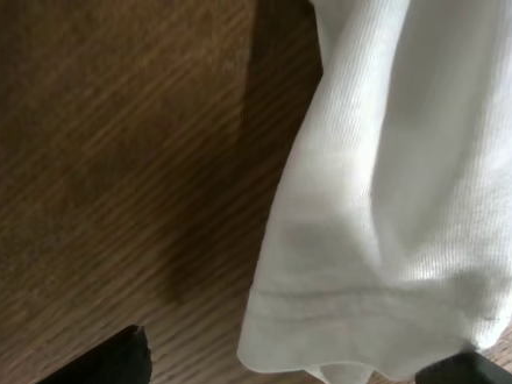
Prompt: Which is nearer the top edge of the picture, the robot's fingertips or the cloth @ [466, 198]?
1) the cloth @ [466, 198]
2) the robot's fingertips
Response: 1) the cloth @ [466, 198]

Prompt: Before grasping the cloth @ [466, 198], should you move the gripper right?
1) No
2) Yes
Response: 2) Yes

